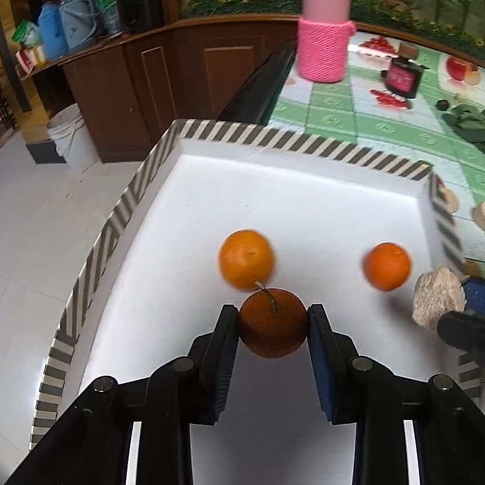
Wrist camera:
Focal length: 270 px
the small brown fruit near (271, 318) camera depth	10.4 cm
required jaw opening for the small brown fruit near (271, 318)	2.9 cm
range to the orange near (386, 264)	15.5 cm
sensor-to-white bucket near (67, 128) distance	116.0 cm
